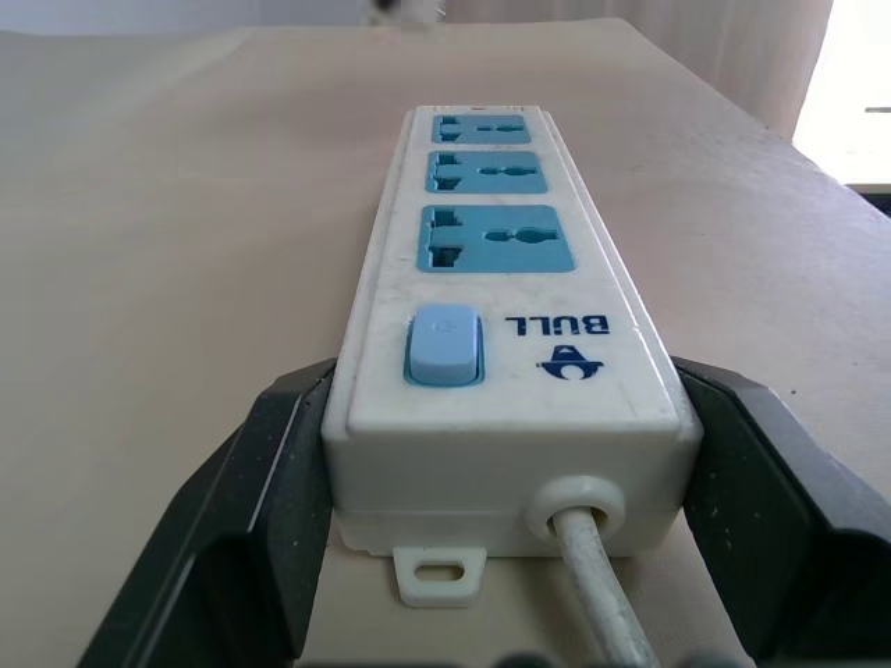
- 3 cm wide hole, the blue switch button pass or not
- yes
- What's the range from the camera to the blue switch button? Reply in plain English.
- The blue switch button sits 9.3 cm from the camera.
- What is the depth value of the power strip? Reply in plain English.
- In camera coordinates, the power strip has a depth of 8.5 cm.
